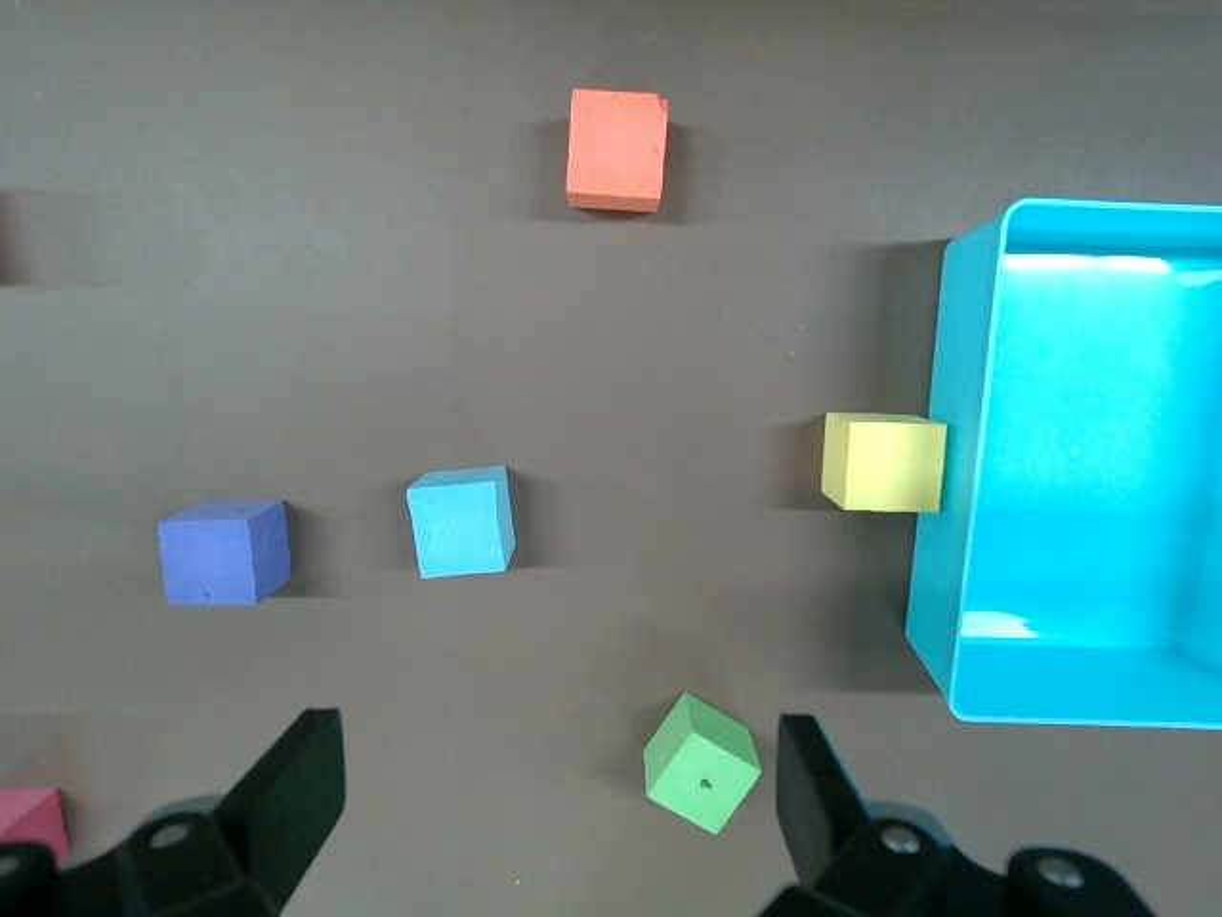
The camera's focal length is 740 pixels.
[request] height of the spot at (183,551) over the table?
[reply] ~6 centimetres.
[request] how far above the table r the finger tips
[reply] ~38 centimetres.
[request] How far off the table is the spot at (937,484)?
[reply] ~6 centimetres.
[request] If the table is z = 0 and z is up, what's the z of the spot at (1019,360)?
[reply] ~0 centimetres.
